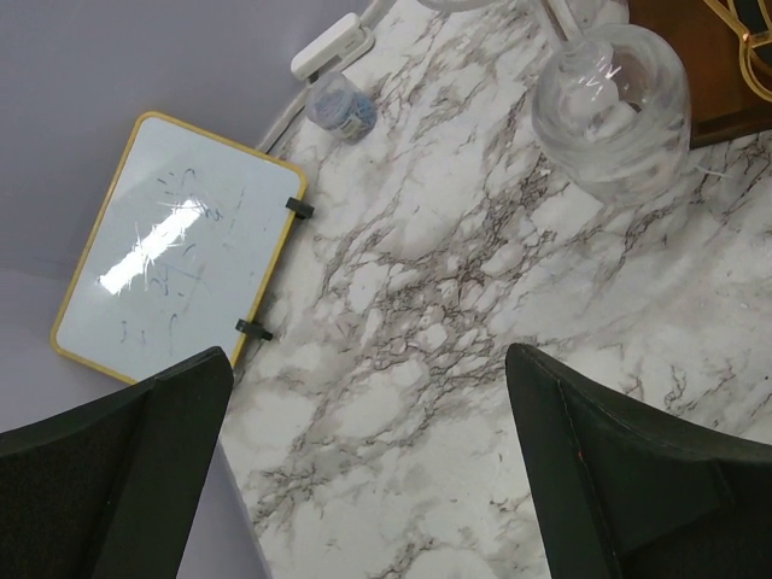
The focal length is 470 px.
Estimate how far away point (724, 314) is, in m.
0.316
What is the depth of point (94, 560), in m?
0.080
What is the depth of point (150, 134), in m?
0.536
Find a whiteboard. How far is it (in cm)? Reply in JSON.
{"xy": [191, 228], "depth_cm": 53.6}
